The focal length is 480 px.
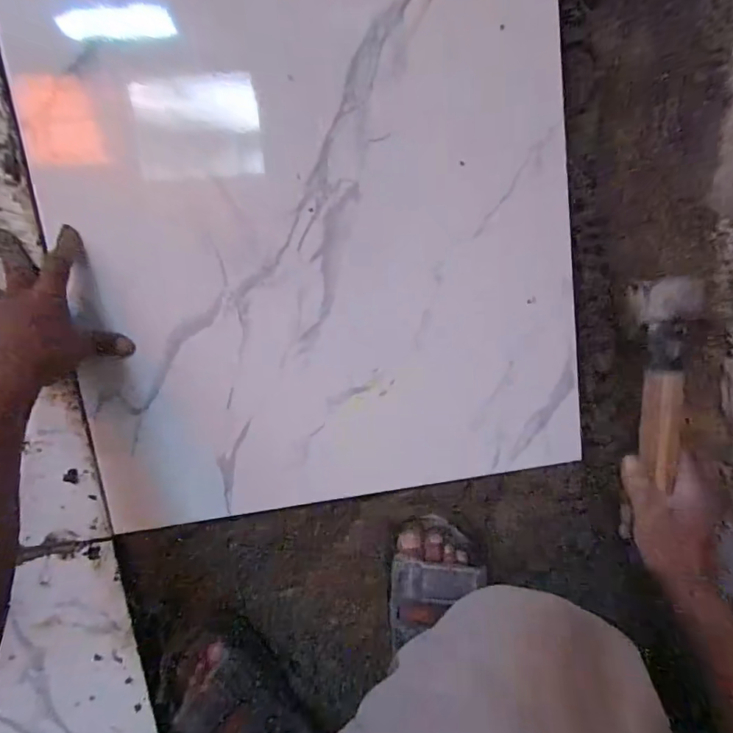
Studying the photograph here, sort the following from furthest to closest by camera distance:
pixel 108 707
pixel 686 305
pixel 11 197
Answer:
pixel 108 707 → pixel 11 197 → pixel 686 305

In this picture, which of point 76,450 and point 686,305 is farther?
point 76,450

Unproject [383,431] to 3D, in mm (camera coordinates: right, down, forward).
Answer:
(20, 69, 489)

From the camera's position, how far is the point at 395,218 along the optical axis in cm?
46.6

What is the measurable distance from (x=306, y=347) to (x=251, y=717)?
39.4 centimetres

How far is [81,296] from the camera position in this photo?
439 mm

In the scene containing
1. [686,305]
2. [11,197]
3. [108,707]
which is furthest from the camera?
[108,707]

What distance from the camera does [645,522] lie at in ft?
1.371

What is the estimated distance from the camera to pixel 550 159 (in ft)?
1.558

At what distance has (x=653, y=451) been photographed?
0.423m

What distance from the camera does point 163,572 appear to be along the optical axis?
0.500 m

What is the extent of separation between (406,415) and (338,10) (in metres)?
0.377

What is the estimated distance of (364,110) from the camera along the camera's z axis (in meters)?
0.454

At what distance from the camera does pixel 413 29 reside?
0.449m

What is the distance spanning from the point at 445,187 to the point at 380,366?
0.185 meters

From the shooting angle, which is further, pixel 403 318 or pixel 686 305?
pixel 403 318

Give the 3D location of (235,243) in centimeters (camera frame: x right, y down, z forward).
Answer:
(-12.1, -11.4, 46.2)

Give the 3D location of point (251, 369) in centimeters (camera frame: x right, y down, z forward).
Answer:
(-11.1, 0.5, 47.5)

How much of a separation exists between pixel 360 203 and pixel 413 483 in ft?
0.935

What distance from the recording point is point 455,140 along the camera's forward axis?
18.31 inches

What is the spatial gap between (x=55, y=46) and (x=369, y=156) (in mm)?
277

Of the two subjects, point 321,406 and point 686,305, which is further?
point 321,406

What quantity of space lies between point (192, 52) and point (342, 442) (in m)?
0.377
